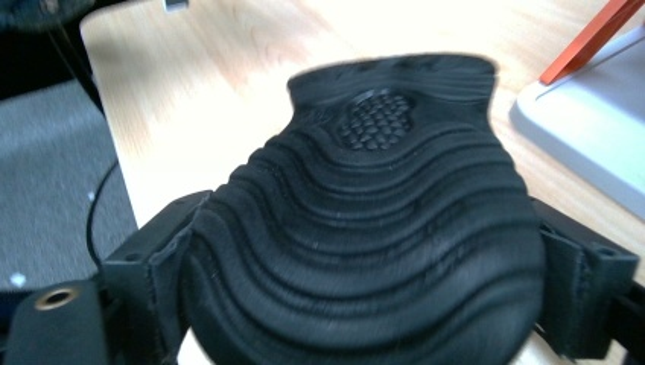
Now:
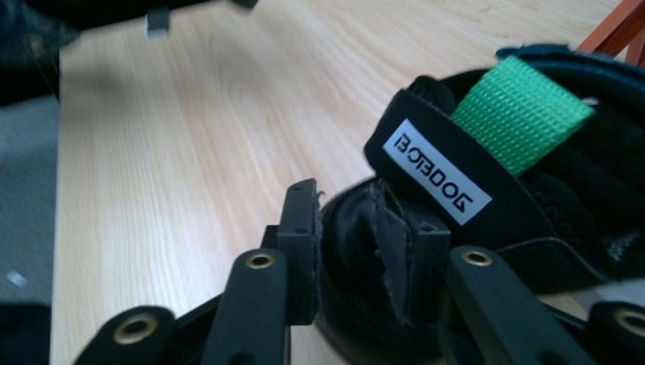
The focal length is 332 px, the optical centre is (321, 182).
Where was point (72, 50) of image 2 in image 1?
[91, 25]
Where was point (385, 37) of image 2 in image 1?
out of view
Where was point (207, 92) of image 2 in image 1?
[243, 57]
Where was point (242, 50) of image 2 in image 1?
[269, 18]
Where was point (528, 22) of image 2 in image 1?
out of view
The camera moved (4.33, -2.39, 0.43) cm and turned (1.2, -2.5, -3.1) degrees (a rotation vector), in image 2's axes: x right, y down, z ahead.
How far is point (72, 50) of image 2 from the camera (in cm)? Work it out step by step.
Match in image 1: (91, 25)
Lens distortion: small
Corrected for the turn = (91, 25) rotated by (-1.2, 2.5, 3.1) degrees = (122, 26)
Disparity in x = 122 − 72 = 50 px
Pixels from centre = 122 − 321 = -199 px
Depth = (focal length × move right − pixels from centre × move ahead) ÷ disparity = (332 × 4.33 − (-199) × 0.43) ÷ 50 = (1437.56 − (-85.57)) ÷ 50 = 1523.13 ÷ 50 = 30.5 cm
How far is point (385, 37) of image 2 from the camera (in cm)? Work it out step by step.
Match in image 1: out of view, so can't triangulate
Estimated depth ≈ 29.0 cm
